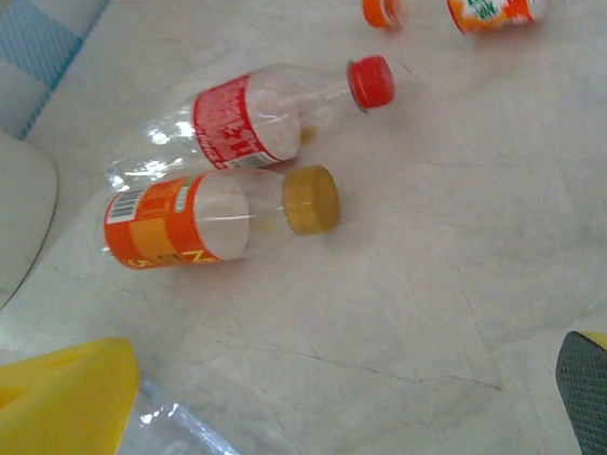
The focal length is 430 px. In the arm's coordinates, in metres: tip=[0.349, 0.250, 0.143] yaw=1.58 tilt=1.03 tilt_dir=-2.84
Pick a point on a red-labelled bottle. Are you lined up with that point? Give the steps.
Red-labelled bottle: pixel (254, 115)
Going straight down, the gripper lands at: (470, 392)
Gap right in the picture ≈ -0.095 m
Gap up in the picture ≈ 0.155 m
Picture right, in the arm's axes = (cos(yaw), sin(yaw)) = (cos(1.58), sin(1.58)) = (-0.009, 1.000)
Picture up, in the arm's axes = (-sin(yaw), cos(yaw)) = (-1.000, -0.009)
Move = gap right × picture right + gap up × picture up = -0.095 × (-0.009, 1.000) + 0.155 × (-1.000, -0.009) = (-0.154, -0.096) m
Target = tip + move = (0.349, 0.250) + (-0.154, -0.096) = (0.195, 0.154) m
Length of the move = √((-0.154)² + (-0.096)²) = 0.181 m
Lined up (within 0.02 m)? 0.181 ≥ 0.02, so no
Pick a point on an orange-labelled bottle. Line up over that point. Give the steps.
Orange-labelled bottle: pixel (205, 223)
Going straight down, the gripper lands at: (470, 392)
Gap right in the picture ≈ -0.130 m
Gap up in the picture ≈ 0.094 m
Picture right, in the arm's axes = (cos(yaw), sin(yaw)) = (cos(1.58), sin(1.58)) = (-0.009, 1.000)
Picture up, in the arm's axes = (-sin(yaw), cos(yaw)) = (-1.000, -0.009)
Move = gap right × picture right + gap up × picture up = -0.130 × (-0.009, 1.000) + 0.094 × (-1.000, -0.009) = (-0.093, -0.131) m
Target = tip + move = (0.349, 0.250) + (-0.093, -0.131) = (0.256, 0.119) m
Length of the move = √((-0.093)² + (-0.131)²) = 0.161 m
Lined up already (within 0.02 m)? 0.161 ≥ 0.02, so no
